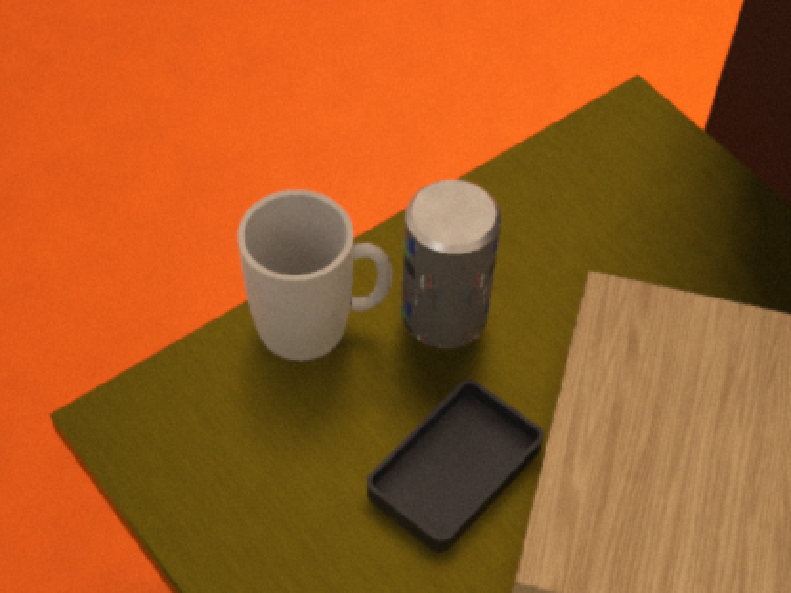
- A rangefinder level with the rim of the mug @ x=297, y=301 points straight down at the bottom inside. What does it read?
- 0.099 m
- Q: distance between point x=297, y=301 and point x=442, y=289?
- 0.103 m
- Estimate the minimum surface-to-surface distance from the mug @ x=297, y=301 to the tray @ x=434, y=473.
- 0.086 m
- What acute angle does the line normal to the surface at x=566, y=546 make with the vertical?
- 0 deg
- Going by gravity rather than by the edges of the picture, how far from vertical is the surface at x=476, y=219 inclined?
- 90 deg
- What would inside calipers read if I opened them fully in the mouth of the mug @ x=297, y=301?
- 0.071 m
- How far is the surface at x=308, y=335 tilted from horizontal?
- 85 deg
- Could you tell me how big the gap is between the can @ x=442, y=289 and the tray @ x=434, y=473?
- 0.039 m
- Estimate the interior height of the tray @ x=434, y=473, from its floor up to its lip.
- 0.015 m
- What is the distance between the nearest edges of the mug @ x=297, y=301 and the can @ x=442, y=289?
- 0.009 m
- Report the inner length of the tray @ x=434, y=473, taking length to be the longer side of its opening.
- 0.111 m
